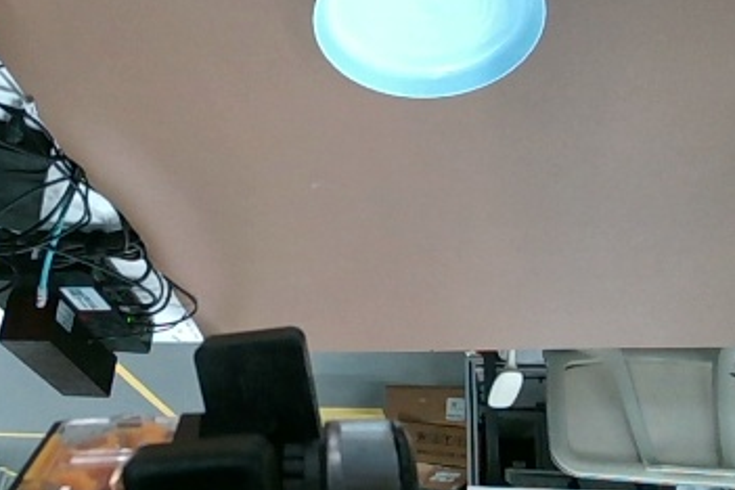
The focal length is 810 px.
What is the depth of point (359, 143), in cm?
84.9
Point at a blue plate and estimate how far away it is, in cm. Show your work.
Location: (430, 11)
Edge pixels: (315, 11), (545, 11)
Apparent span = 545 - 315 = 230 px
Physical span: about 18.6 cm
Depth = focal length * physical span / apparent span = 810 * 18.6 / 230 = 65.5 cm
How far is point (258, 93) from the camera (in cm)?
79.1
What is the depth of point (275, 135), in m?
0.847
